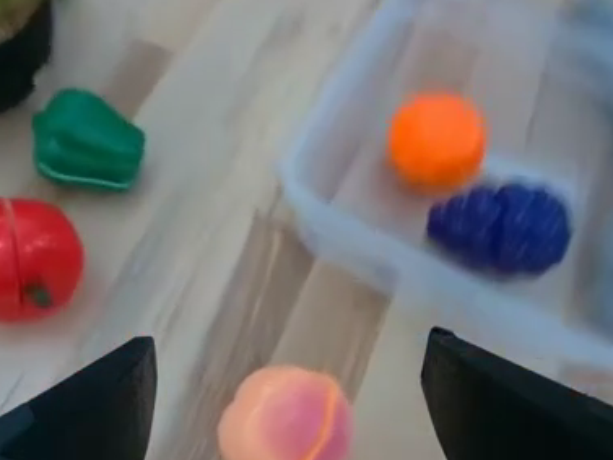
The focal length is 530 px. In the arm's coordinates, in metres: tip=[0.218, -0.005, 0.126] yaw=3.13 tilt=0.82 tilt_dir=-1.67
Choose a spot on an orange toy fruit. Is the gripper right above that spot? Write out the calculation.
Orange toy fruit: at (285, 428)
Going straight down, the gripper lands at: (239, 438)
Error right in the picture ~ 0.017 m
Error up in the picture ~ 0.003 m
Picture right, in the arm's axes = (cos(yaw), sin(yaw)) = (cos(3.13), sin(3.13)) = (-1.000, 0.012)
Picture up, in the arm's axes = (-sin(yaw), cos(yaw)) = (-0.012, -1.000)
Move = error right * picture right + error up * picture up = 0.017 * (-1.000, 0.012) + 0.003 * (-0.012, -1.000) = (-0.017, -0.003) m
New position = tip + move = (0.218, -0.005) + (-0.017, -0.003) = (0.201, -0.008) m
Distance to move = sqrt((-0.017)**2 + (-0.003)**2) = 0.017 m
Lined up (within 0.02 m)? 0.017 < 0.02, so yes
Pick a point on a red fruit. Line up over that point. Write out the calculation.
Red fruit: at (13, 254)
Going straight down, the gripper lands at: (239, 438)
Error right in the picture ~ -0.095 m
Error up in the picture ~ 0.069 m
Picture right, in the arm's axes = (cos(yaw), sin(yaw)) = (cos(3.13), sin(3.13)) = (-1.000, 0.012)
Picture up, in the arm's axes = (-sin(yaw), cos(yaw)) = (-0.012, -1.000)
Move = error right * picture right + error up * picture up = -0.095 * (-1.000, 0.012) + 0.069 * (-0.012, -1.000) = (0.094, -0.070) m
New position = tip + move = (0.218, -0.005) + (0.094, -0.070) = (0.312, -0.075) m
Distance to move = sqrt(0.094**2 + (-0.070)**2) = 0.117 m
Lined up before moving (within 0.02 m)? 0.117 >= 0.02, so no
